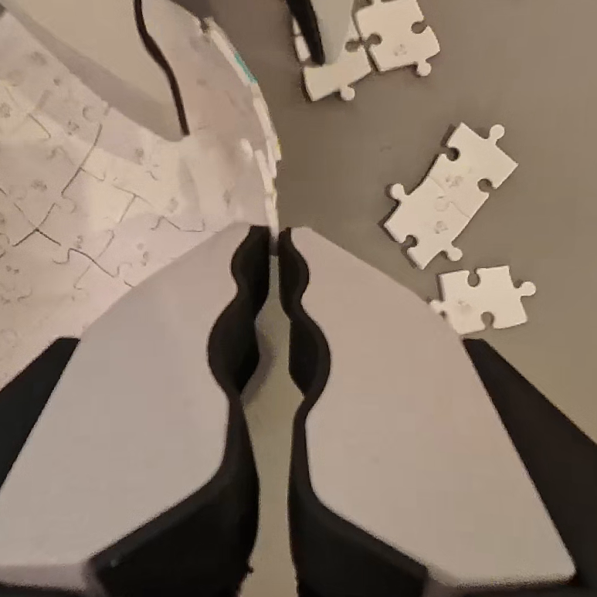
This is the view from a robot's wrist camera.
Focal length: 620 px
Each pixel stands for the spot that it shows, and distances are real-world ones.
Prompt: What is the Euclidean distance between the spot at 304,219 and the spot at 100,249? No need to be exact.
Response: 3 inches.

Prompt: Depth estimate for the spot at 403,316, please. No need to be exact.
Response: 4 inches.

Prompt: Is the spot at 214,182 out past 5 inches from the camera? Yes or no?
Response: Yes.

Prompt: From the camera, how far is the spot at 100,249? No need to be exact.
Response: 9 inches.

